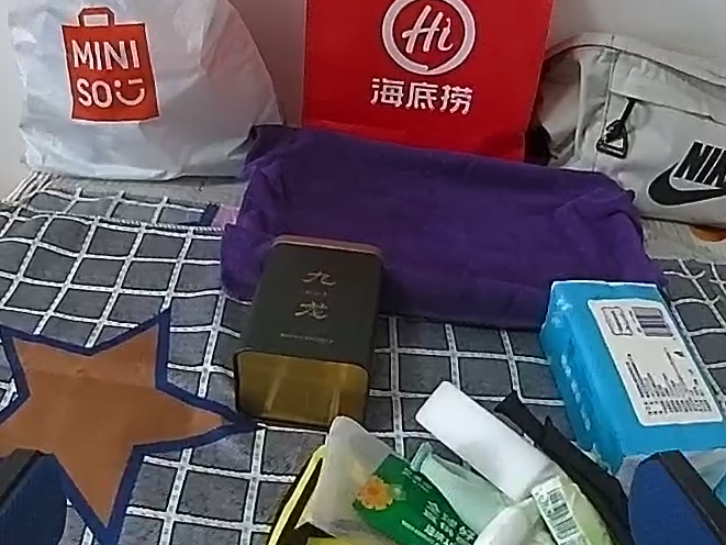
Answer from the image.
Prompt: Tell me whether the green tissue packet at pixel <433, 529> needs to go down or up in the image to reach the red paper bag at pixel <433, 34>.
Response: up

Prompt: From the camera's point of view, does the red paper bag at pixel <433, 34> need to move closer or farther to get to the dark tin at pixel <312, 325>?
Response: closer

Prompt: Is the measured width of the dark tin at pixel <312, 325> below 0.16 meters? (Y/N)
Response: Y

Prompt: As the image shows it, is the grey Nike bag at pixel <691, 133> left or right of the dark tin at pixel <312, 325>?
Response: right

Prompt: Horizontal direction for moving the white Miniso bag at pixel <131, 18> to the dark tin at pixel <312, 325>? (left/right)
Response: right

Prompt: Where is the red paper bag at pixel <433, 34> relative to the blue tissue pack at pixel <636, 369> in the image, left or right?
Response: left

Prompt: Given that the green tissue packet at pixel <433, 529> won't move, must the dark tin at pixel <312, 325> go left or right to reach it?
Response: right

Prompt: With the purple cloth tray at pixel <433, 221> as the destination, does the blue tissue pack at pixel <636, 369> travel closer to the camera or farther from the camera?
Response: farther

